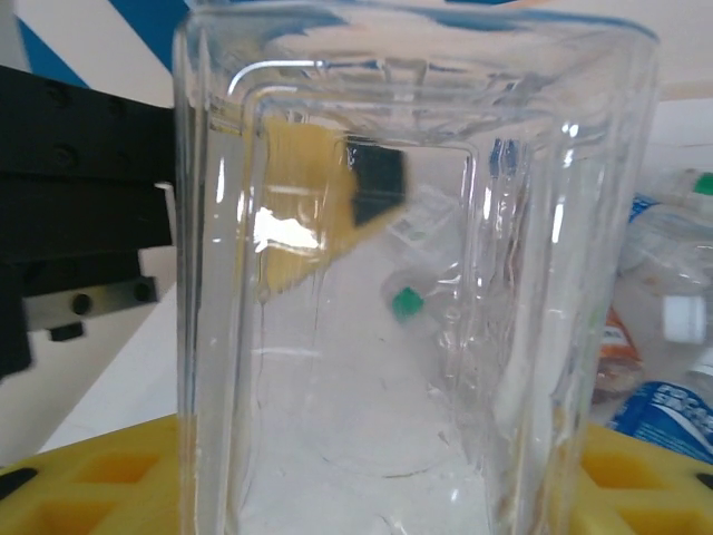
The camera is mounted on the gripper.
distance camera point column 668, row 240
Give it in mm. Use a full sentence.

Looking through the camera, point column 668, row 240 is about 301 millimeters away.

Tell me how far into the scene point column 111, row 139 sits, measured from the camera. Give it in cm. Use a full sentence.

The depth of point column 111, row 139 is 11.9 centimeters.

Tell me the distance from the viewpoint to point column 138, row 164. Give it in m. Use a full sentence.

Point column 138, row 164 has a depth from the camera of 0.127 meters.

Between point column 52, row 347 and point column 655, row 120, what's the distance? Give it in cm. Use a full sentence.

Point column 655, row 120 lies at a distance from point column 52, row 347 of about 81.5 centimeters.

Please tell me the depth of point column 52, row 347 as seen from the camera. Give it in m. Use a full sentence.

From where the picture was taken, point column 52, row 347 is about 0.639 meters away.

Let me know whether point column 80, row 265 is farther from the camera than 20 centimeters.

No.

